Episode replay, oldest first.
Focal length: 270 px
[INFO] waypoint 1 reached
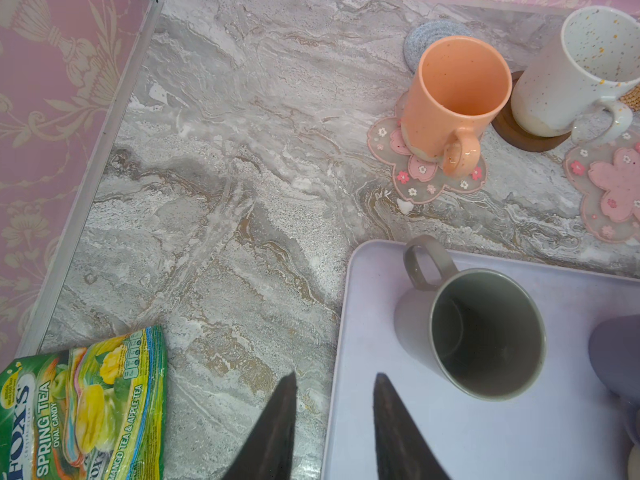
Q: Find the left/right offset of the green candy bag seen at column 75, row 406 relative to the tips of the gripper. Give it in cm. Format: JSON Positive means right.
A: {"right_cm": -23.8}
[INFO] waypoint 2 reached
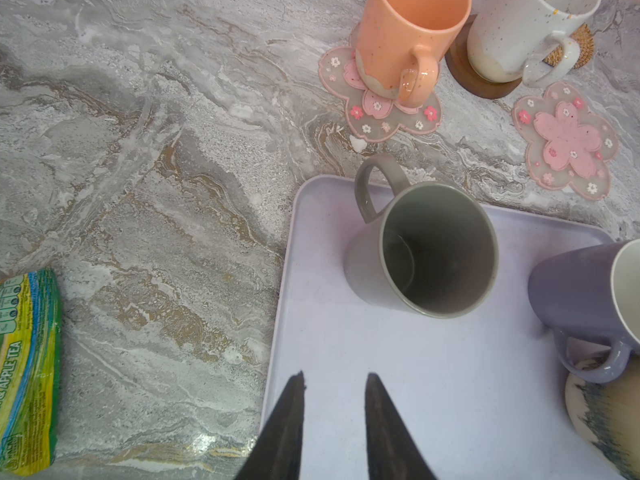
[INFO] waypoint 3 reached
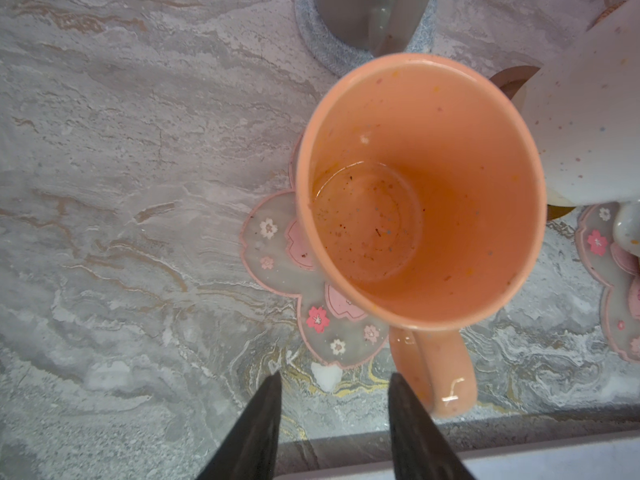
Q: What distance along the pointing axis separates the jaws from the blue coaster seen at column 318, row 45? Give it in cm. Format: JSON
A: {"answer_cm": 16.0}
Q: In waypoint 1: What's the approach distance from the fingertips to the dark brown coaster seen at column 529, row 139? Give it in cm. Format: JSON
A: {"answer_cm": 29.1}
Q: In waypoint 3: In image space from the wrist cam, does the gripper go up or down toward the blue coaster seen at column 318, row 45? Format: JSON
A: {"answer": "up"}
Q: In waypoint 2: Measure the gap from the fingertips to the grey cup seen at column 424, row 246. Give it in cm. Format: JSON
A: {"answer_cm": 18.6}
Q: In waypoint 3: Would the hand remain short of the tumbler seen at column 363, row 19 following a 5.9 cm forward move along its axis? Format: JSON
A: {"answer": true}
